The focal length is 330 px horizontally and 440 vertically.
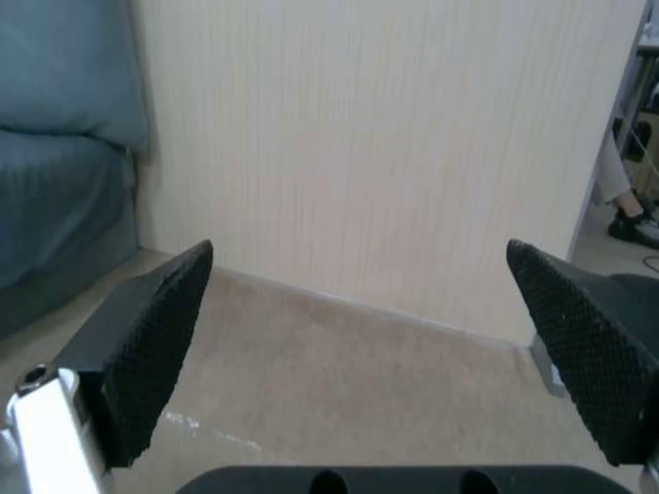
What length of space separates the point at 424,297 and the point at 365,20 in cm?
54.8

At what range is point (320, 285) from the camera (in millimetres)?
994

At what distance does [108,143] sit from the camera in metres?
0.883

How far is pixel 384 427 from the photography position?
0.674 m

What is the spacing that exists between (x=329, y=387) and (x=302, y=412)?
3.20 inches

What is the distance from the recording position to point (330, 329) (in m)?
0.890

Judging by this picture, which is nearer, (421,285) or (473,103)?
(473,103)

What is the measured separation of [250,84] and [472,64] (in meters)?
0.525

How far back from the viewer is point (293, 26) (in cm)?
77.4

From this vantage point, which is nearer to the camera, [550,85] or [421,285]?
[550,85]

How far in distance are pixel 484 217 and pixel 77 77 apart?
1017mm

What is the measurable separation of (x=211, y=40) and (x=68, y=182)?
0.420 meters

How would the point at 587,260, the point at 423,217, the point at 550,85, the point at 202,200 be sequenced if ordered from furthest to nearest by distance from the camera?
the point at 587,260, the point at 202,200, the point at 423,217, the point at 550,85

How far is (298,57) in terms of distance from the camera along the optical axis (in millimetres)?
795

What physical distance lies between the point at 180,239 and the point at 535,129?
3.266 feet

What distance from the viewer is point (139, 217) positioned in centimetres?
107.4

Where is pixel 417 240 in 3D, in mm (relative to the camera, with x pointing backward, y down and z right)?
(-878, -17, 227)

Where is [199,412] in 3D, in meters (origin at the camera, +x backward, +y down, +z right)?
(-0.656, 0.240, -0.257)

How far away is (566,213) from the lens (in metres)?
0.767

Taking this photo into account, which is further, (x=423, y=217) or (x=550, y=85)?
(x=423, y=217)

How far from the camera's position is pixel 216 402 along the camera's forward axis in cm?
67.6

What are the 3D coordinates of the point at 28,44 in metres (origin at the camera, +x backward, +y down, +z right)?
(-0.773, -0.357, -0.699)

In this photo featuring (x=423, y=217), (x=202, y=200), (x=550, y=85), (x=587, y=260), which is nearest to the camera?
(x=550, y=85)
